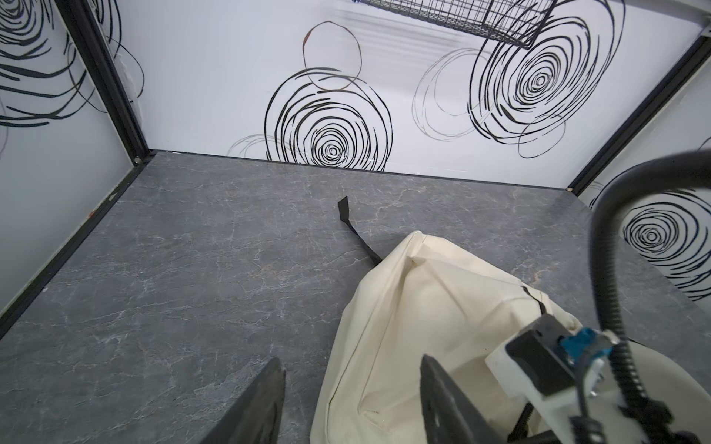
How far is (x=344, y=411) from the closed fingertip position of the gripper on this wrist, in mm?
197

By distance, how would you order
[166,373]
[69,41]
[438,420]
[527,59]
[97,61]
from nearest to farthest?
[438,420] < [166,373] < [69,41] < [97,61] < [527,59]

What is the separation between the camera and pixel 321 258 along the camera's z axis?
42.0 centimetres

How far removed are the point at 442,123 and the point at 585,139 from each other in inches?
16.61

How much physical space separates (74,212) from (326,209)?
0.42 meters

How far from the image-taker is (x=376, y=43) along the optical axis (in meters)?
0.50

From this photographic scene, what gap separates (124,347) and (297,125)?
1.588 ft

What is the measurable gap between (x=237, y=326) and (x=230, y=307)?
2.9 cm

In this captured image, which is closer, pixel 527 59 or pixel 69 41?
pixel 69 41

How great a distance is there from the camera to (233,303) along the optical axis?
0.34 meters

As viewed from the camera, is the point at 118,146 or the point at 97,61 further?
the point at 118,146

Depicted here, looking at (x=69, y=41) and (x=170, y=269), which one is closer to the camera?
(x=170, y=269)

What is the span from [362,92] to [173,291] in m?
0.50

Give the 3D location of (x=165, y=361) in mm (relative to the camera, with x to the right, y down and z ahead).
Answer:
(-214, 146, 283)

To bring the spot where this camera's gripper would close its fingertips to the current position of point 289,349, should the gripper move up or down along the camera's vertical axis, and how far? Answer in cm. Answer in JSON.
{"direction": "down", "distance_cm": 9.8}

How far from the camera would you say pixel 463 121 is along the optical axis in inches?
24.59

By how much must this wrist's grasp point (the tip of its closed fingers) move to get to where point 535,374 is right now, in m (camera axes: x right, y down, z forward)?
(0.109, 0.034, 0.053)

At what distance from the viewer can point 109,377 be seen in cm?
26.4

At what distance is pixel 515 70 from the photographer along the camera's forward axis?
55.9cm

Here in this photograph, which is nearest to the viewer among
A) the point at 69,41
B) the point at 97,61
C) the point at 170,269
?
the point at 170,269

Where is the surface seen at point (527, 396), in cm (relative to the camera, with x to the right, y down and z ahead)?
(10.6, 9.8, 15.1)

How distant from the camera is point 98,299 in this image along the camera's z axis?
12.40 inches

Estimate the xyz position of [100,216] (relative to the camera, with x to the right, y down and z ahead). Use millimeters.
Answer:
(-415, -13, 407)

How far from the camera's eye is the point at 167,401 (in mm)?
259

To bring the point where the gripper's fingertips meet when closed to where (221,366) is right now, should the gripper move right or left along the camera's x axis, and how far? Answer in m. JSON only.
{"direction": "left", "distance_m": 0.153}

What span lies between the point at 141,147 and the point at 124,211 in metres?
0.20

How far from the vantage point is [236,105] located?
548 millimetres
